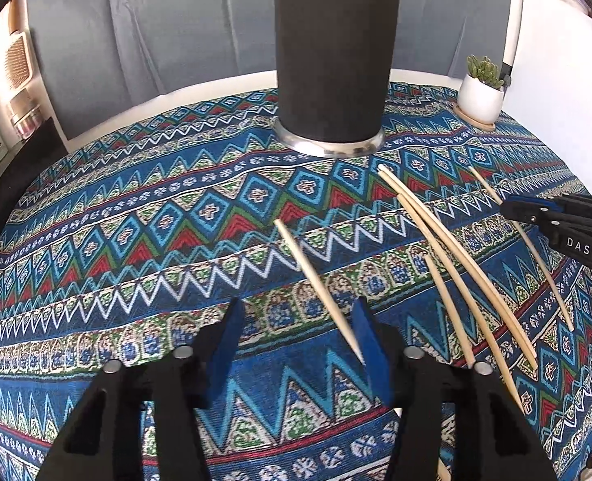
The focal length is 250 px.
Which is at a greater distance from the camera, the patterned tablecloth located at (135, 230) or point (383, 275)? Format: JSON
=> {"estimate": "patterned tablecloth located at (135, 230)"}
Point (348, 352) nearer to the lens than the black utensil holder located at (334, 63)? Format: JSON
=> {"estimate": true}
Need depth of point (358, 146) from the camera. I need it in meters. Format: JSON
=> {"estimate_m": 0.210}
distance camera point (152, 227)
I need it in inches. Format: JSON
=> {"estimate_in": 6.4}
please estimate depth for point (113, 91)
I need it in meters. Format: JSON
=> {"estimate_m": 0.304}
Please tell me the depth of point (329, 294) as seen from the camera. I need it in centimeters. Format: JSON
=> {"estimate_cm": 13.1}
